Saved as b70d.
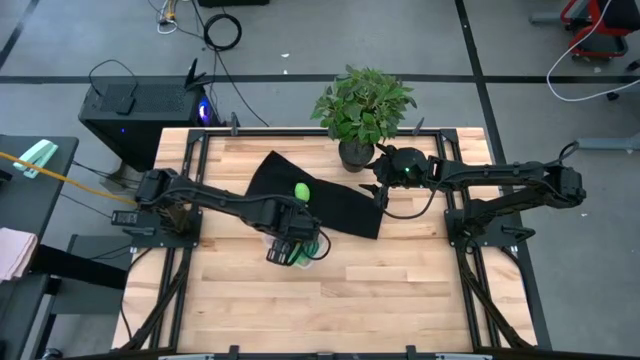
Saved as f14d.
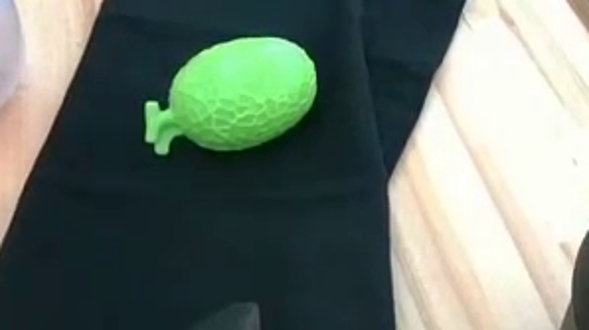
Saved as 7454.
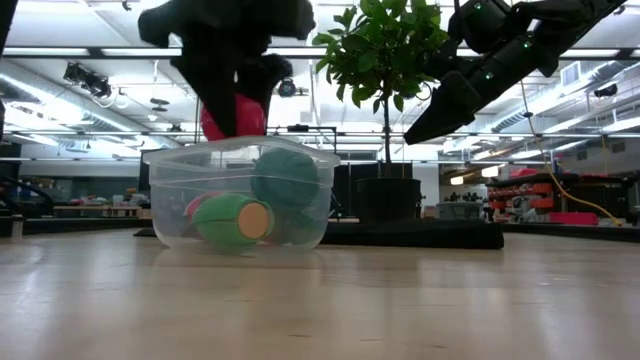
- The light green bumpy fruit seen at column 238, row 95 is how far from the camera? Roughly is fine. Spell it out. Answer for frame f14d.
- Twenty-nine centimetres.
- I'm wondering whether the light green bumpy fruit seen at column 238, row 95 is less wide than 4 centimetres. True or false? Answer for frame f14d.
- False.
